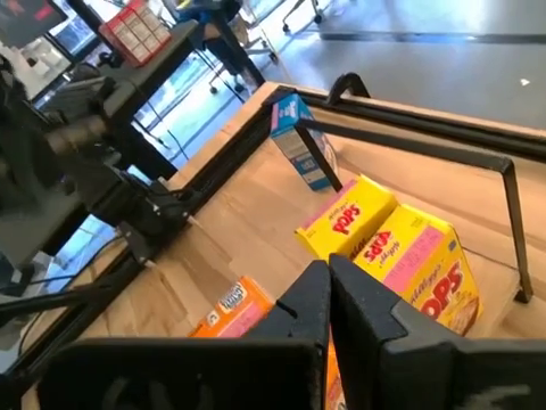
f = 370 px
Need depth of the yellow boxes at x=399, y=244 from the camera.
The depth is 8.9 in.

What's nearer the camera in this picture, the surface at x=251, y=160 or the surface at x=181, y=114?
the surface at x=251, y=160

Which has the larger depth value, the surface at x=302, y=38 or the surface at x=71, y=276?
Looks like the surface at x=302, y=38.

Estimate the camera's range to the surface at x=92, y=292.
Maybe 26.2 in.

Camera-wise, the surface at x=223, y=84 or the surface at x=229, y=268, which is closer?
The surface at x=229, y=268 is nearer.

